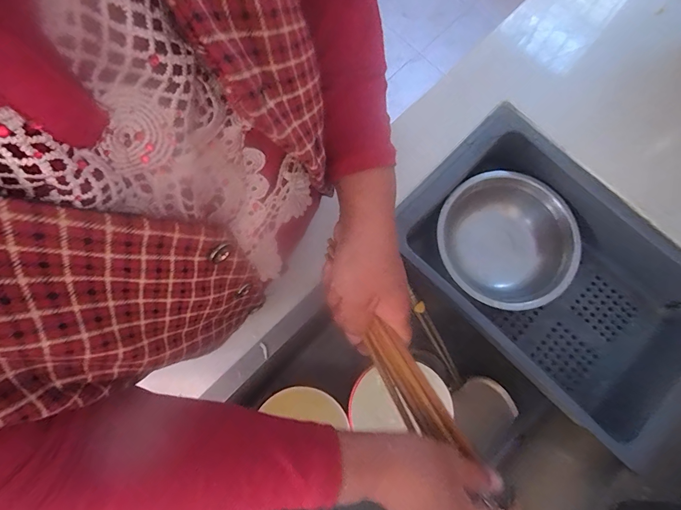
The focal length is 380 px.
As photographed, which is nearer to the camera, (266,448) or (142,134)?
(142,134)

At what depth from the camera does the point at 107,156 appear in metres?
0.16

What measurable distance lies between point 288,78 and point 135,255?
0.414 ft

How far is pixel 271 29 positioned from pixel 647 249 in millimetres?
526

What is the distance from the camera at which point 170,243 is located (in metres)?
0.20

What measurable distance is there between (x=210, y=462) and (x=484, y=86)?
4.590 ft

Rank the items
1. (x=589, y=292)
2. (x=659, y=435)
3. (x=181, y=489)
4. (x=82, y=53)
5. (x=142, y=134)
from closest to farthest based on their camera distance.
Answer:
(x=82, y=53), (x=142, y=134), (x=181, y=489), (x=659, y=435), (x=589, y=292)

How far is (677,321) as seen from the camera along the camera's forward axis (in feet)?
1.65

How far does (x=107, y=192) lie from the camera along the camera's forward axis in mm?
167

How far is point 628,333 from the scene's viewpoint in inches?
20.35

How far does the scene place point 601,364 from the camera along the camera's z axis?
505 mm

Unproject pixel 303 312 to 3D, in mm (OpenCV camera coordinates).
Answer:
(-44, 70, 454)

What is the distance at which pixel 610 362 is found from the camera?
1.652 feet

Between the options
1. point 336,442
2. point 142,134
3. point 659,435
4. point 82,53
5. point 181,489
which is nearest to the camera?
point 82,53

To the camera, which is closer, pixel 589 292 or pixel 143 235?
pixel 143 235

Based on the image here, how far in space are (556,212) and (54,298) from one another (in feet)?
1.81

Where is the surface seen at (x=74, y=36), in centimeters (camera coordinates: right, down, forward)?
(-9.6, -7.9, 13.6)

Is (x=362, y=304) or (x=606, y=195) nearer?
(x=362, y=304)

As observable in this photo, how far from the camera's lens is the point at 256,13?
0.570 feet

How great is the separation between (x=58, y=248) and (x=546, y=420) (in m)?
0.66

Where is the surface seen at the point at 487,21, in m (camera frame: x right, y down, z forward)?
(0.581, -0.927, 1.494)

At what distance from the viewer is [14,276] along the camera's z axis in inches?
5.98

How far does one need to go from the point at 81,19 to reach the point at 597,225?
581mm
